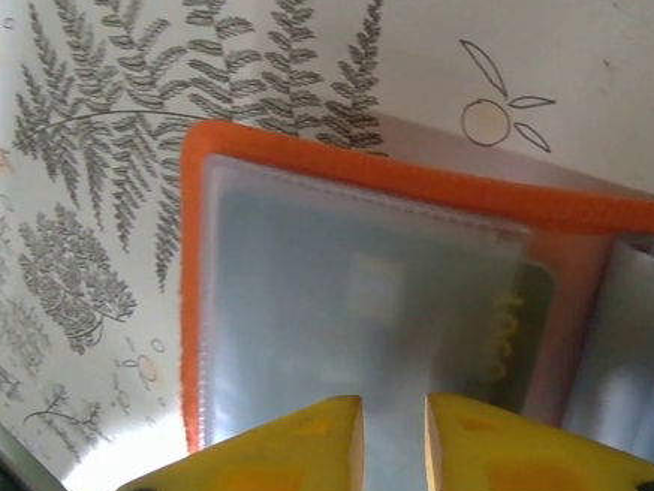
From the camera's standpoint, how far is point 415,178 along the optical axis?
0.296 feet

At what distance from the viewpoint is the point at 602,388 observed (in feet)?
0.271

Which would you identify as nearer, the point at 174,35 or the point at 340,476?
the point at 340,476

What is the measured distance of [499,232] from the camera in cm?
8.2

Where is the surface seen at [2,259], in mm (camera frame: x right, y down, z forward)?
(-129, 5, 248)

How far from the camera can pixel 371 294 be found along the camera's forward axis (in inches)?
3.76

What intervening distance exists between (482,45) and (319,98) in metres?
0.036

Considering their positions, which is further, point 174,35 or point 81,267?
point 81,267

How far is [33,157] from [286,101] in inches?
4.76

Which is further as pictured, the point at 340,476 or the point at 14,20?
the point at 14,20

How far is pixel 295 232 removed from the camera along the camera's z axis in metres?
0.099

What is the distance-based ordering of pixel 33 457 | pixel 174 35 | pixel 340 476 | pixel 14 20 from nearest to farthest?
pixel 340 476 < pixel 174 35 < pixel 14 20 < pixel 33 457

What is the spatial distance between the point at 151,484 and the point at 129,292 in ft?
0.413

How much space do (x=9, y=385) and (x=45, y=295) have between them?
0.083 meters

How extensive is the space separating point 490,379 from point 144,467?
0.168 metres

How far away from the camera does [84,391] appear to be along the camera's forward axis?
0.235 metres

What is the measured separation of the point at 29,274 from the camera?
0.771 feet

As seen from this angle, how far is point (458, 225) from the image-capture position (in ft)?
0.277

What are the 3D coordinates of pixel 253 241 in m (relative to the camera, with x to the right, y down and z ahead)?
(-0.013, -0.001, 0.104)

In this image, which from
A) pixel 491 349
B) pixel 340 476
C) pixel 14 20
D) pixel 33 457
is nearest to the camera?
pixel 340 476

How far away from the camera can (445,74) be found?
9.5 cm

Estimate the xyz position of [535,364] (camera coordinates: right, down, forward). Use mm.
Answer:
(32, 18, 88)

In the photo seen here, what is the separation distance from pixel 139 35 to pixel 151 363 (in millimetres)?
101
